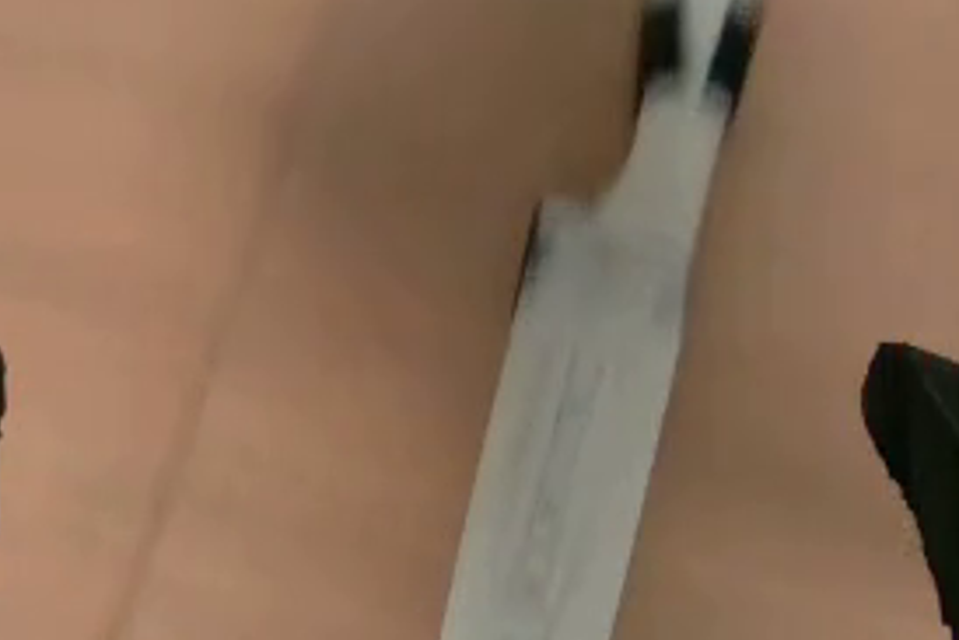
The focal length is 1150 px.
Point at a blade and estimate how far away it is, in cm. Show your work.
Pixel: (593, 351)
Edge pixels: (514, 317), (677, 356)
Size in the image = √((677 − 514)² + (356 − 317)²) = 168 px
Actual size ≈ 4.4 cm
Depth = focal length × actual size ÷ size in the image = 1150 × 4.4 ÷ 168 = 30.1 cm
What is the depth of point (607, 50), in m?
0.332
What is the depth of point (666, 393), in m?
0.294
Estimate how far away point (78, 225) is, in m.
0.331
